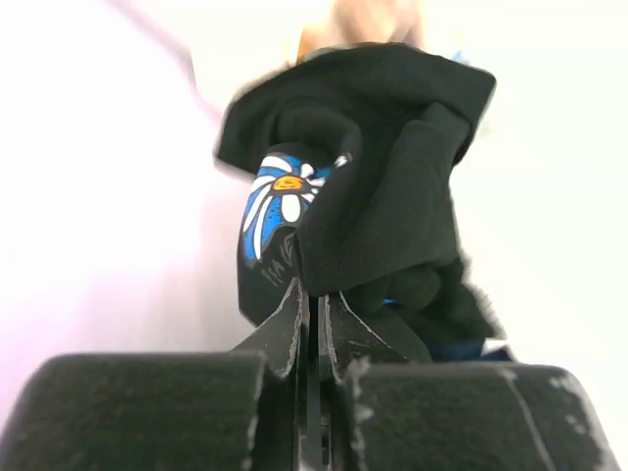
The camera sees the point at <573, 26> at a depth of 59.3 cm.
As the crow flies, the point at <15, 115> to the point at <573, 26> is 75.1 cm.
The point at <533, 292> sits deeper in the scene than the point at <156, 419>, by 49.9 cm.
The distance between the lens and the point at <544, 28> is 61.3 cm.
Between the point at <163, 388> and the point at <15, 115>, the nearer to the camera turns out to be the point at <163, 388>.
The point at <1, 177> sits 31.5 cm from the camera.
Measured point to point, the point at <1, 177> and the point at <163, 388> are 38.3 cm apart.
